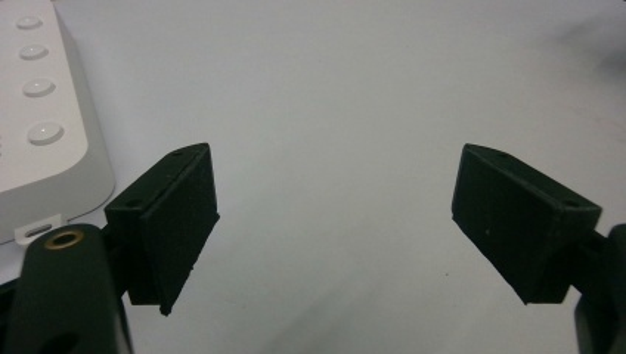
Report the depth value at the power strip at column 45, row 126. About 157 mm.
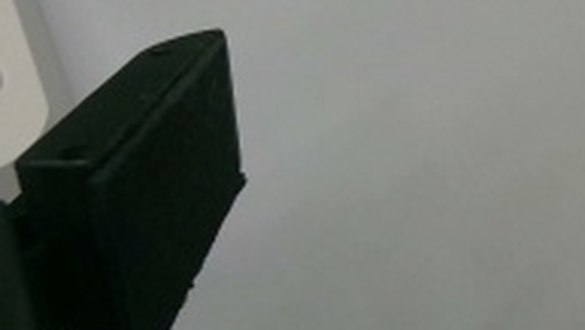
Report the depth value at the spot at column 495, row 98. About 216 mm.
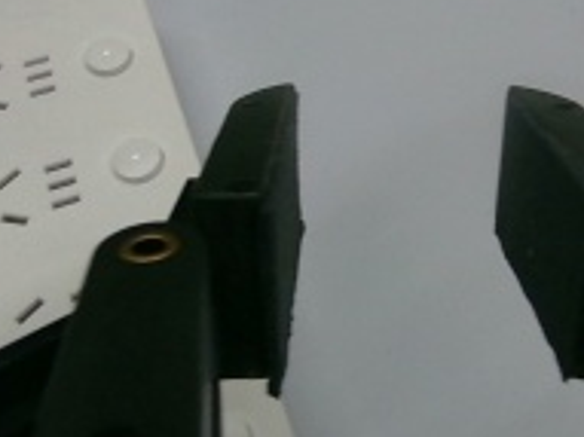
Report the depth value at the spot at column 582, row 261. About 79 mm.
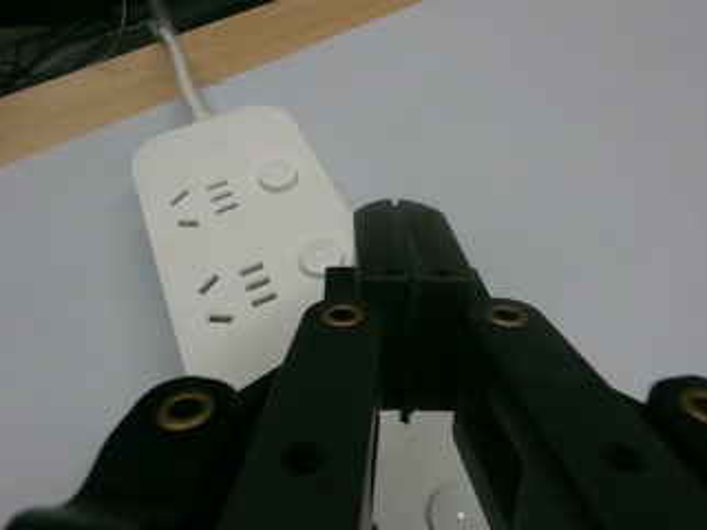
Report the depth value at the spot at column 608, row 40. About 278 mm.
